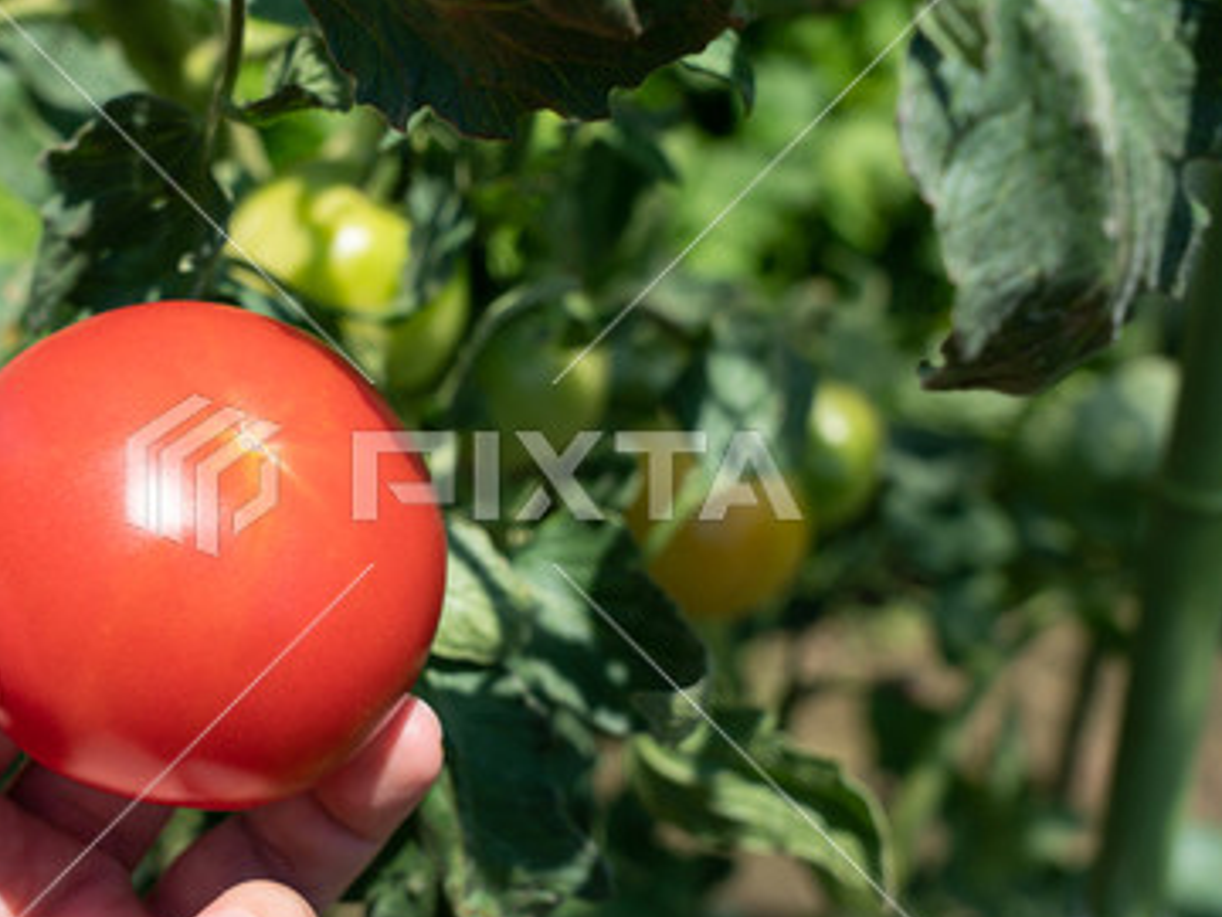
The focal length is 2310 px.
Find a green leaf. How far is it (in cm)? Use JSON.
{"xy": [504, 806], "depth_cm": 43.2}
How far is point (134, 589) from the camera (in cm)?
36.7
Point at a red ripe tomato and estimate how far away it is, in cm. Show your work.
Position in the image: (188, 555)
Edge pixels: (32, 351), (344, 752)
Apparent size = √((344 - 32)² + (752 - 351)²) = 508 px
Real size ≈ 8.2 cm
Depth = focal length · real size / apparent size = 2310 · 8.2 / 508 = 37.3 cm
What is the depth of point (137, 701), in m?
0.37
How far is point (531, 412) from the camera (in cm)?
48.0
